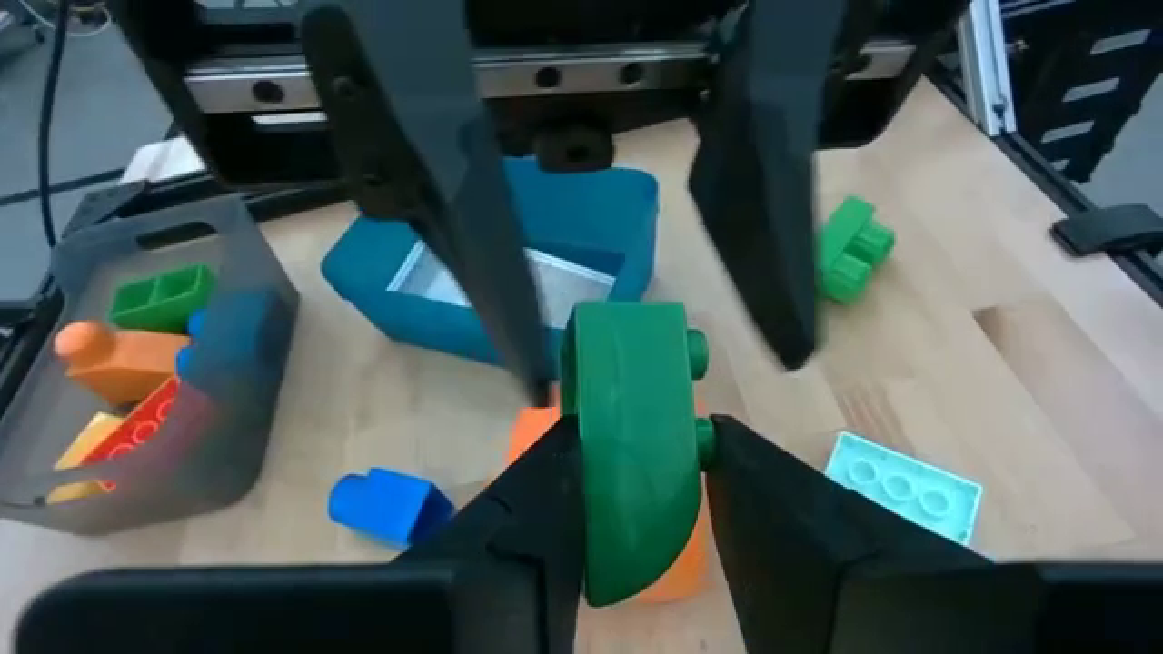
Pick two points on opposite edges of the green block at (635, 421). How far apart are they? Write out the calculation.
Real size ≈ 4.7 cm
Edge pixels: (630, 302), (643, 589)
Size in the image = √((643 − 630)² + (589 − 302)²) = 287 px
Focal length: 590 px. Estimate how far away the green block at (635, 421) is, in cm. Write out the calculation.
Distance = focal length × real size / size in the image = 590 × 4.7 / 287 = 9.7 cm
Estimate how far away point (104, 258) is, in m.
0.412
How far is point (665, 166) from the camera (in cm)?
46.3
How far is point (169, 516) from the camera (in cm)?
33.9
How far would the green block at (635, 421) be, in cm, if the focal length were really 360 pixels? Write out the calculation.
Distance = focal length × real size / size in the image = 360 × 4.7 / 287 = 5.9 cm
